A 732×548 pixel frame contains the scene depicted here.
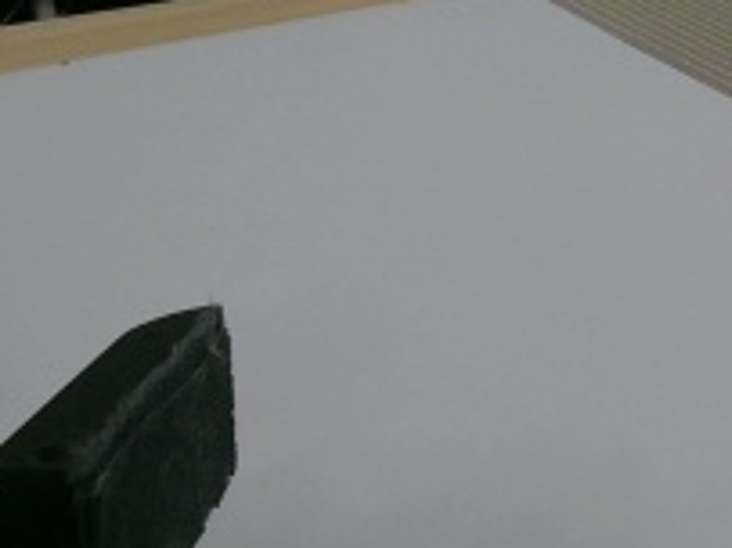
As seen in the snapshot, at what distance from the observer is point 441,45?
0.44 m

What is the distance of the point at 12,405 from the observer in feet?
0.75

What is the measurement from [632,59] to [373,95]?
165mm

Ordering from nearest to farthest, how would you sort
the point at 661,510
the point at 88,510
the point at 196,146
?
the point at 88,510
the point at 661,510
the point at 196,146

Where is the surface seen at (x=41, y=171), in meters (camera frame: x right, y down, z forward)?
(-0.124, -0.039, 0.318)

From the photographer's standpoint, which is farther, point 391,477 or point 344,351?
point 344,351

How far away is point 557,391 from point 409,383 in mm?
47

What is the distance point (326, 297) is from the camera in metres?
0.27

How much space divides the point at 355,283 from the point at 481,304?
45mm

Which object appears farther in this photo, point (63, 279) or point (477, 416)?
point (63, 279)

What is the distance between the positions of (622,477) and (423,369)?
0.07m

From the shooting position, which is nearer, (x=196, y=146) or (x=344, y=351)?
(x=344, y=351)

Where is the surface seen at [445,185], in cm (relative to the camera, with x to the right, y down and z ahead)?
(3.4, -3.7, 32.8)

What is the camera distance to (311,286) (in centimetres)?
27.5

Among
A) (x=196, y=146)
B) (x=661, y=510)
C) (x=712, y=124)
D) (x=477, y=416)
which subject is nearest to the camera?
(x=661, y=510)

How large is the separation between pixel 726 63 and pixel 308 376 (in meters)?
0.35

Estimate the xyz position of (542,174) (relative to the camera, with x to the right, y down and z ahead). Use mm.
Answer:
(78, -44, 340)

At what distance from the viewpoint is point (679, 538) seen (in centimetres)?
20.2

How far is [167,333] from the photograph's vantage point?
0.09 metres

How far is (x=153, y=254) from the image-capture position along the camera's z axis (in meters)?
0.28

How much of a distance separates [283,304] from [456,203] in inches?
3.61

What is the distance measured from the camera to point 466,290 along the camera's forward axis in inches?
10.95

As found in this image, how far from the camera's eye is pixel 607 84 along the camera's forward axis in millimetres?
413
